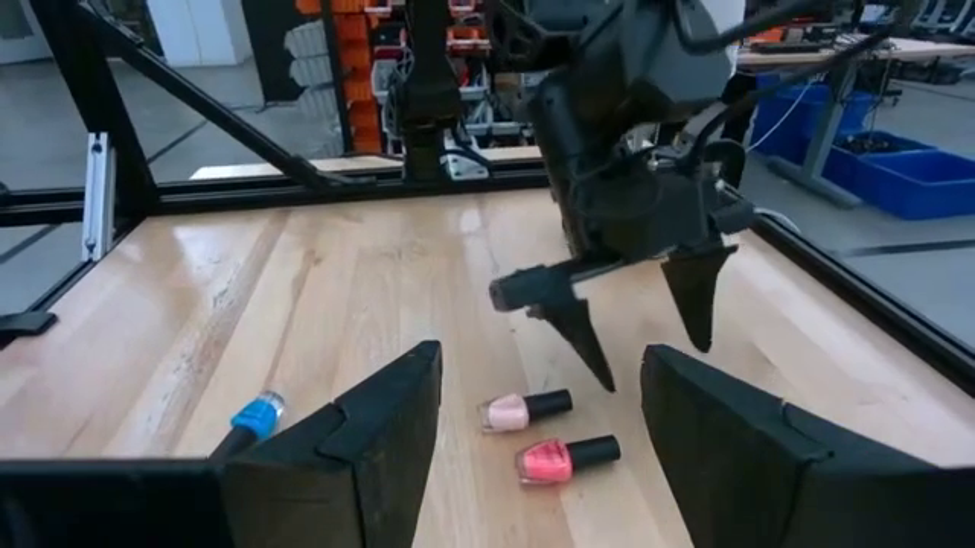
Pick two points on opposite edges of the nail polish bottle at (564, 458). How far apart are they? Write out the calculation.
Physical span ≈ 6.3 cm
Opposite edges: (516, 465), (621, 452)
Apparent span = √((621 − 516)² + (465 − 452)²) = 106 px
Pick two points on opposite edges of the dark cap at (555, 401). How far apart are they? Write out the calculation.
Physical span ≈ 3.0 cm
Opposite edges: (528, 408), (571, 398)
Apparent span = √((571 − 528)² + (408 − 398)²) = 44 px
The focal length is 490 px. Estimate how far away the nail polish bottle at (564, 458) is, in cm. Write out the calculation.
Distance = focal length × physical span ÷ apparent span = 490 × 6.3 ÷ 106 = 29.1 cm
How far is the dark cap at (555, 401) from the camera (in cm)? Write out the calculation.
Distance = focal length × physical span ÷ apparent span = 490 × 3.0 ÷ 44 = 33.4 cm
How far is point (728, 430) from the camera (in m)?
0.071
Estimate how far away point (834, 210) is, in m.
2.619
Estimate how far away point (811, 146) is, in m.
2.799
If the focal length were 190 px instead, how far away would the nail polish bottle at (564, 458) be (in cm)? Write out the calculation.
Distance = focal length × physical span ÷ apparent span = 190 × 6.3 ÷ 106 = 11.3 cm
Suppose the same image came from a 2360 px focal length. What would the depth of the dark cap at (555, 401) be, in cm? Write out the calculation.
Distance = focal length × physical span ÷ apparent span = 2360 × 3.0 ÷ 44 = 160.9 cm
